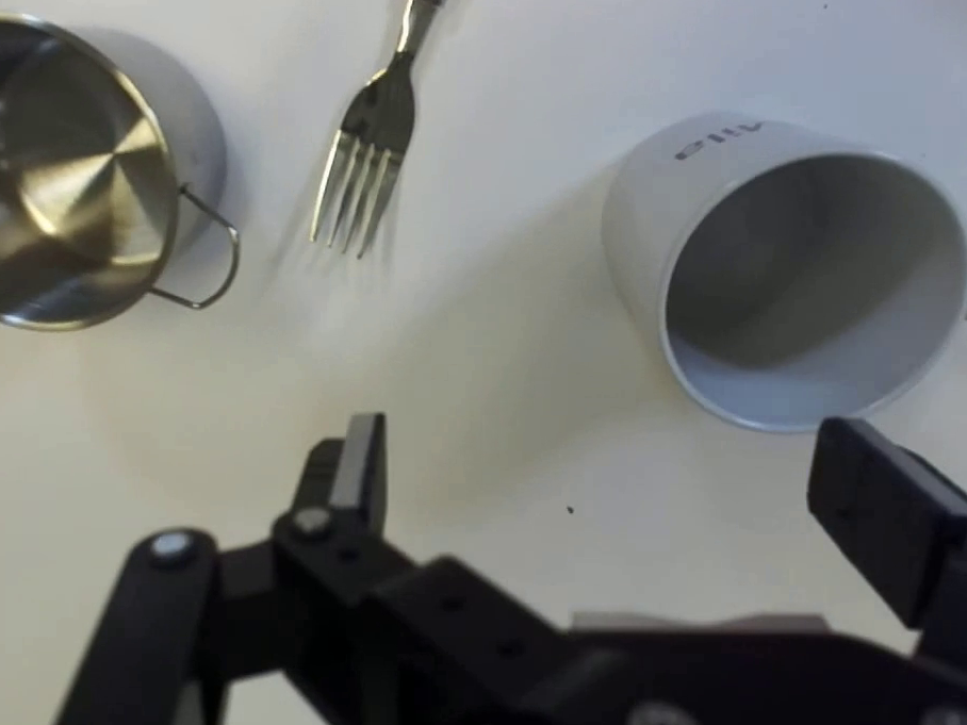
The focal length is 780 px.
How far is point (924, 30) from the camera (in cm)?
27.0
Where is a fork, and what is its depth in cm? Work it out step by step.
Position in the image: (375, 133)
Endpoints: (355, 98), (415, 118)
Span in pixels = sqrt((415 - 355)**2 + (118 - 98)**2) = 63 px
Real span ~ 2.3 cm
Distance = focal length * real span / span in pixels = 780 * 2.3 / 63 = 28.5 cm
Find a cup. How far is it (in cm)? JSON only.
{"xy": [801, 266], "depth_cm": 28.5}
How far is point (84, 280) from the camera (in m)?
0.286
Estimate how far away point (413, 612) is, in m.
0.090
